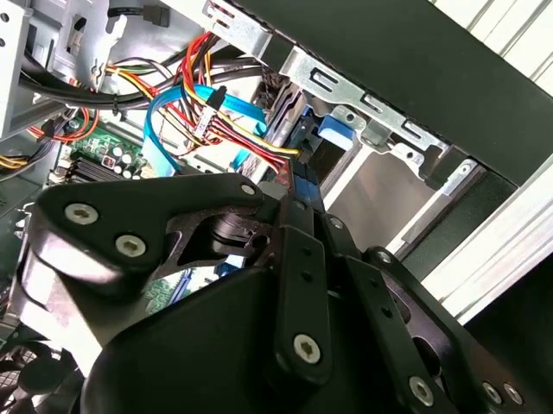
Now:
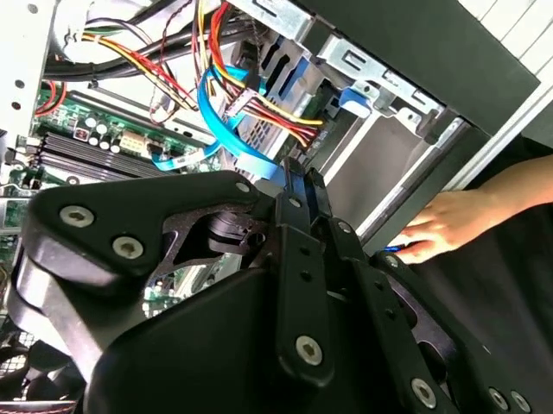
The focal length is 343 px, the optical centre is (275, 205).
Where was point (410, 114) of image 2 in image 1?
[410, 151]
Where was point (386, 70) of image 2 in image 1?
[365, 93]
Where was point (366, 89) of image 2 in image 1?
[350, 117]
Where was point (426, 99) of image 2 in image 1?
[421, 132]
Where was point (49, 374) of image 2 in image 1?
[34, 398]
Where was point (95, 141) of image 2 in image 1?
[119, 170]
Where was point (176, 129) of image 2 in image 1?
[198, 167]
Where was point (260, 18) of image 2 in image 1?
[212, 29]
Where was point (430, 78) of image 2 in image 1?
[421, 105]
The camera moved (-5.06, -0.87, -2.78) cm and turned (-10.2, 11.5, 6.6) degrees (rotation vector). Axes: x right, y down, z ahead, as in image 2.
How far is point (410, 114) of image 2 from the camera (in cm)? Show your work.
In image 1: (410, 151)
Lens distortion: small
With the camera's turn undone = (410, 151) rotated by (10.2, -11.5, -6.6) degrees = (329, 79)
Parallax in x = 329 - 410 = -81 px
Pixels from centre = 329 - 275 = 54 px
Depth = (focal length * move right - pixels from centre * move ahead) / parallax = (343 * (-5.06) - 54 * (-2.78)) / (-81) = (-1735.58 - (-150.12)) / (-81) = -1585.46 / (-81) = 19.6 cm
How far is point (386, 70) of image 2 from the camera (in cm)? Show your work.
In image 1: (365, 93)
Lens distortion: small
With the camera's turn undone = (365, 93) rotated by (10.2, -11.5, -6.6) degrees = (281, 19)
Parallax in x = 281 - 386 = -105 px
Pixels from centre = 281 - 275 = 6 px
Depth = (focal length * move right - pixels from centre * move ahead) / parallax = (343 * (-5.06) - 6 * (-2.78)) / (-105) = (-1735.58 - (-16.68)) / (-105) = -1718.9 / (-105) = 16.4 cm
